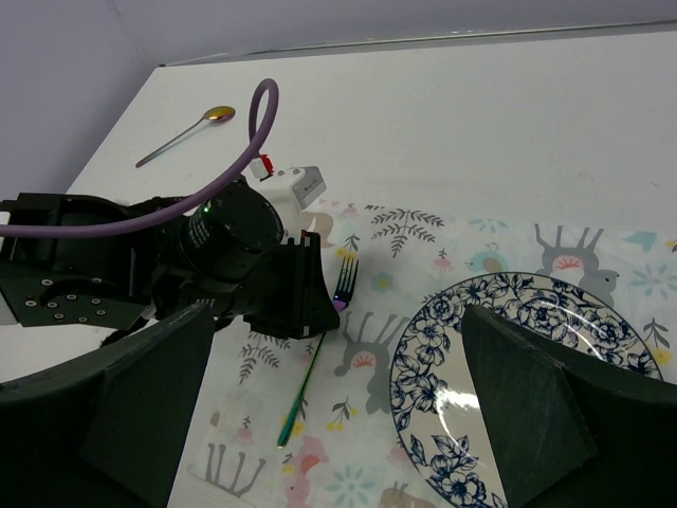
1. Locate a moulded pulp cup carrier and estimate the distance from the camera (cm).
I can't see the moulded pulp cup carrier here.
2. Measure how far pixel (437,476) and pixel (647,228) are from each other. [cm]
30.7 cm
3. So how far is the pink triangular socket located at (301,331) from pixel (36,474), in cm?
I don't see a pink triangular socket.
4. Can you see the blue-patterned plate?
yes
